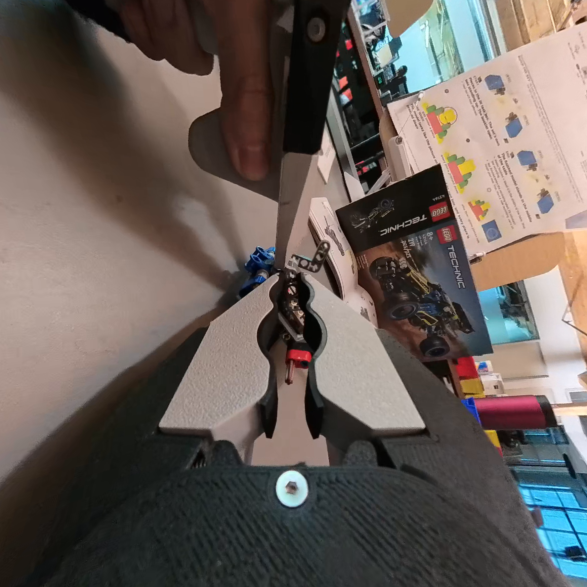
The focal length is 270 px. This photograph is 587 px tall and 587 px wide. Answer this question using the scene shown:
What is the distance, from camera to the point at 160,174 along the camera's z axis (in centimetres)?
14.1

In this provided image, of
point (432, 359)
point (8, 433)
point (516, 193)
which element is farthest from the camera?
point (516, 193)

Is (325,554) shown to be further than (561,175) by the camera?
No

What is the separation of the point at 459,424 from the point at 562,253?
0.562 m

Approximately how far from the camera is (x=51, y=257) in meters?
0.091

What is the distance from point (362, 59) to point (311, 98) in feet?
6.416

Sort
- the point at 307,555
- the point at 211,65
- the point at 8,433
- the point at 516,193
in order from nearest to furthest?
the point at 307,555, the point at 8,433, the point at 211,65, the point at 516,193

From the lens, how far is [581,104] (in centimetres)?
45.6

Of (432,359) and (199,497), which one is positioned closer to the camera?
(199,497)

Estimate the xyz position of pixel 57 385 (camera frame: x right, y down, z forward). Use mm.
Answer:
(-73, 29, 83)

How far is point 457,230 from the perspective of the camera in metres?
0.340

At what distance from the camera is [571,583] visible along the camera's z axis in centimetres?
426.0

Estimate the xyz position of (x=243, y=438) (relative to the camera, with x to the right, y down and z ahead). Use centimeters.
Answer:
(-1.3, 3.8, 6.9)

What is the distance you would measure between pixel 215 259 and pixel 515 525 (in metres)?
0.153

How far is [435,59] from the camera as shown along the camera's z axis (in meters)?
4.885

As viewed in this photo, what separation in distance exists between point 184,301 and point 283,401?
0.095 meters

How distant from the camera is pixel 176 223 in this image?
0.141m

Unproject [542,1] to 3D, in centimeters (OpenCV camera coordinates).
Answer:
(372.3, -434.0, 420.6)

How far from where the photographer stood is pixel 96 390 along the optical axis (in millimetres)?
91

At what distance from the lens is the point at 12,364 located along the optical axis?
76mm

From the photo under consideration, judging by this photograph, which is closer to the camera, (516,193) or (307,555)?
(307,555)

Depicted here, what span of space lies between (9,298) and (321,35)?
12.6cm

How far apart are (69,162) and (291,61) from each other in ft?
0.297
